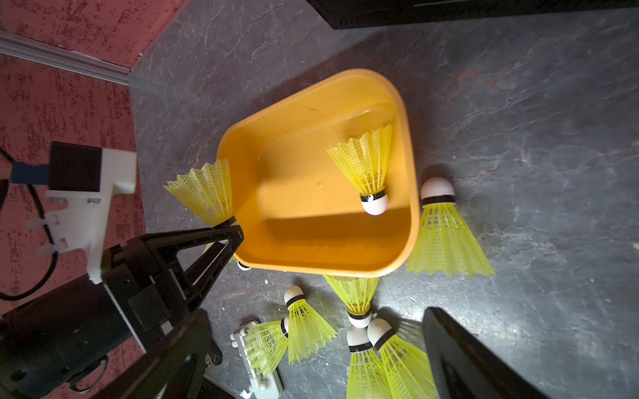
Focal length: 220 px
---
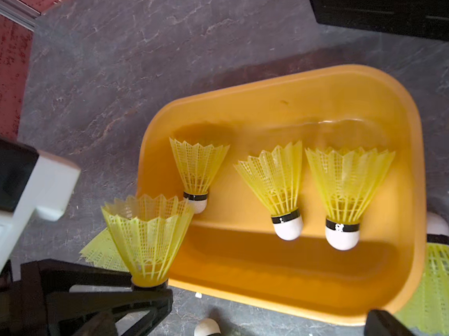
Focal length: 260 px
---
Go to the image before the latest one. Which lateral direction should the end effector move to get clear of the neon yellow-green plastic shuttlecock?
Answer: left
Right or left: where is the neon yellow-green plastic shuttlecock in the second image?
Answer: left
